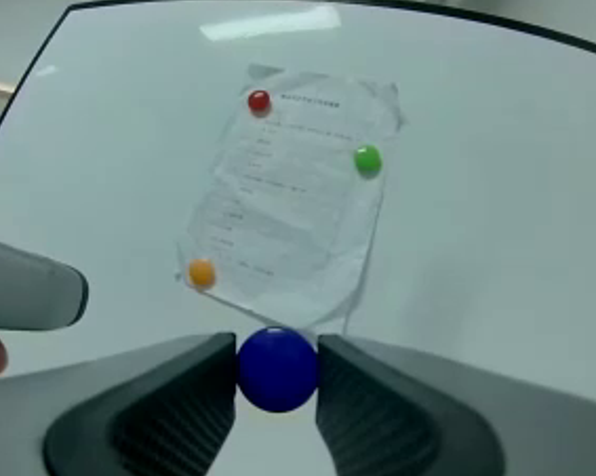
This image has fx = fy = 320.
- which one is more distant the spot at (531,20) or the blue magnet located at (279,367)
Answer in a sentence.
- The spot at (531,20) is further.
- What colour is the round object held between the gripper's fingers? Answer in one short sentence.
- The round object between the gripper's fingers is dark blue.
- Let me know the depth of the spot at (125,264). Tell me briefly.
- Close to 0.367 meters.
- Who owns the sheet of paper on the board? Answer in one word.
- Unknown
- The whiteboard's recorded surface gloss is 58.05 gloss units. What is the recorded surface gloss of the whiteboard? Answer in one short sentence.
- The whiteboard's recorded surface gloss is 58.05 gloss units.
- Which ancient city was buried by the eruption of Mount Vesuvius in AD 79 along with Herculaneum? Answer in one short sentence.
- Pompeii was buried along with Herculaneum.
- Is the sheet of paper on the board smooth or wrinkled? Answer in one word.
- Wrinkled
